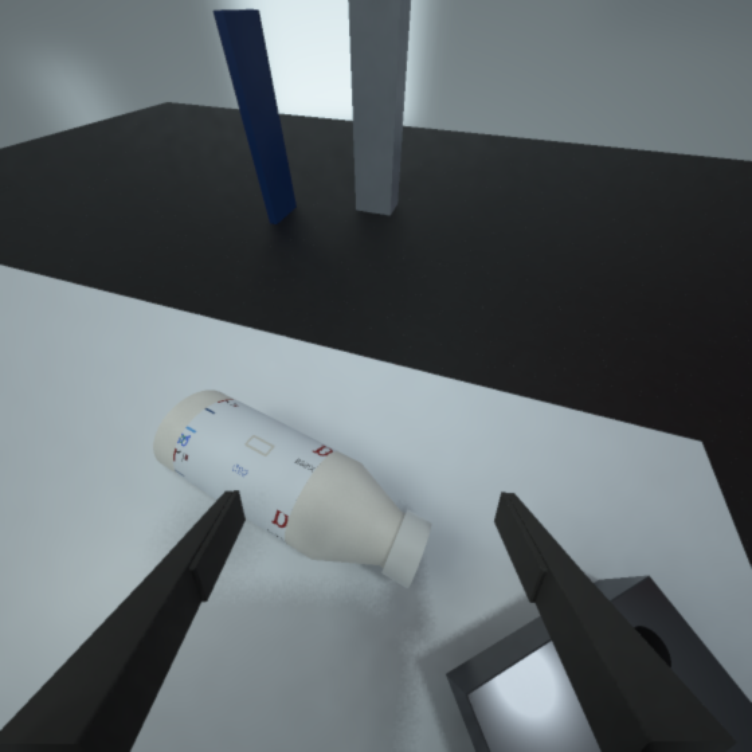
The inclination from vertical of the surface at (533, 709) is 90°.
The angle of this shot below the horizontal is 52°.
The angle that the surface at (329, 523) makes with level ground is 34°.
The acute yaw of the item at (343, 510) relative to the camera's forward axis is 64°.
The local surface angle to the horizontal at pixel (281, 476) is 9°.
